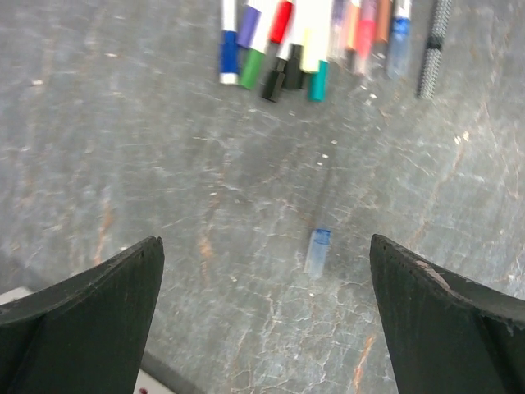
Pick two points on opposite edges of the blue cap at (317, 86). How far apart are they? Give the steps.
Physical size ≈ 3.0 cm
Edges: (316, 101), (320, 61)
Size in pixels = √((320 - 316)² + (101 - 61)²) = 40 px
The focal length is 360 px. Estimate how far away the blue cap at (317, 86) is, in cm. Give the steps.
Depth = focal length · physical size / size in pixels = 360 · 3.0 / 40 = 27.0 cm
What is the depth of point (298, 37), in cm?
27.2
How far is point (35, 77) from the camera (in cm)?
32.5
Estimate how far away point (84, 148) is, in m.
0.327
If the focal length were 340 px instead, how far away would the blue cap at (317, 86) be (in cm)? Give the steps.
Depth = focal length · physical size / size in pixels = 340 · 3.0 / 40 = 25.5 cm
